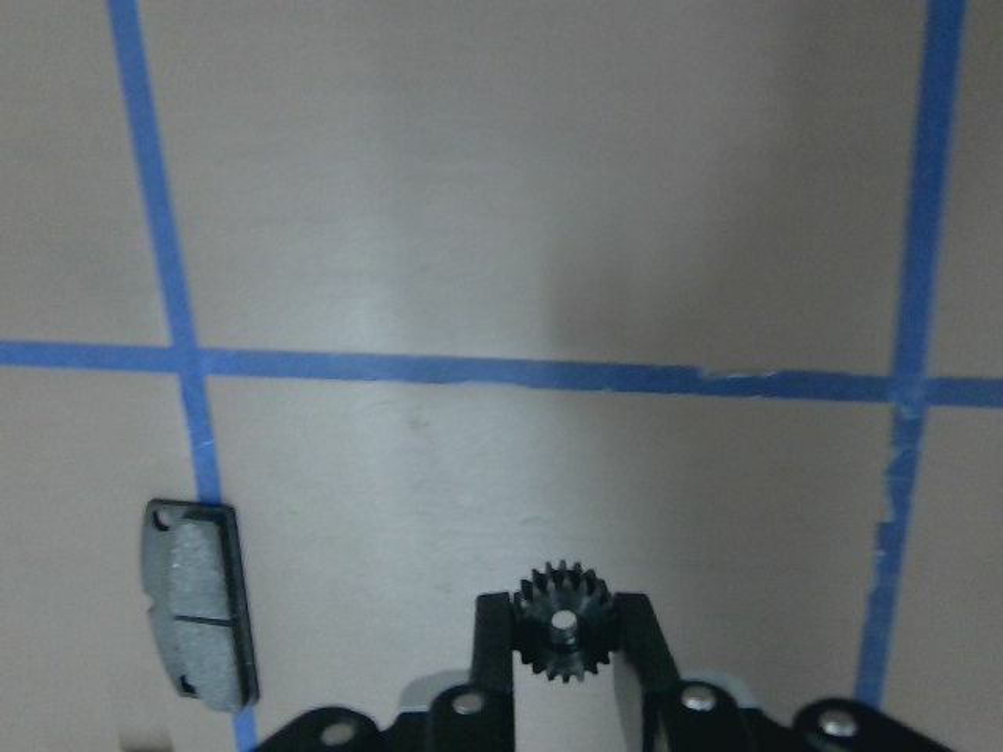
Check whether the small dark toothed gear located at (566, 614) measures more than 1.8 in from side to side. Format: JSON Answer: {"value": false}
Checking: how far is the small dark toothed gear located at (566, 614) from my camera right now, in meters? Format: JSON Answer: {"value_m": 0.149}
